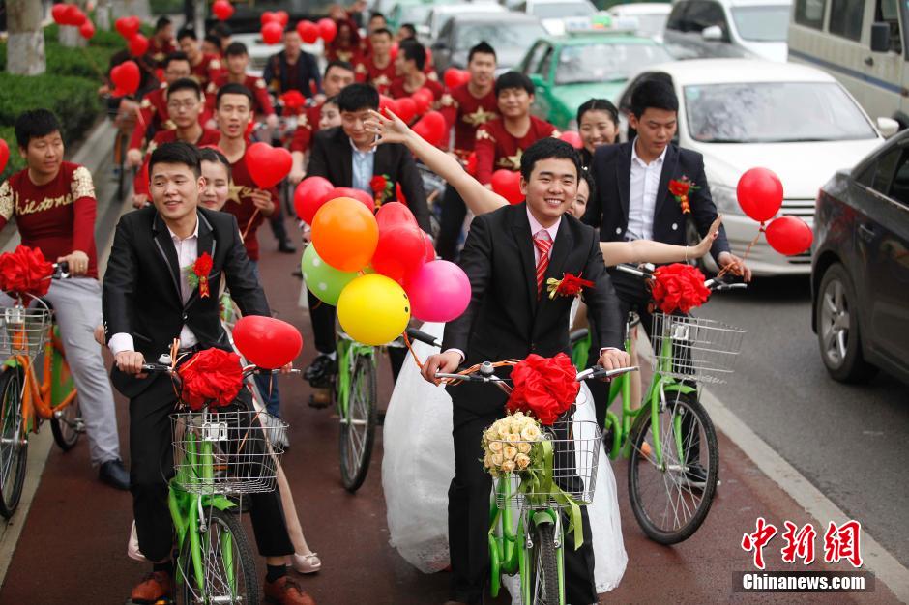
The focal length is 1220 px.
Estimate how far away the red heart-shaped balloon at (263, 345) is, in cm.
445.7
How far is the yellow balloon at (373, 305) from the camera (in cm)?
427.3
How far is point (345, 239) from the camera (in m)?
4.316
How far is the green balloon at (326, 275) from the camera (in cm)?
464.1
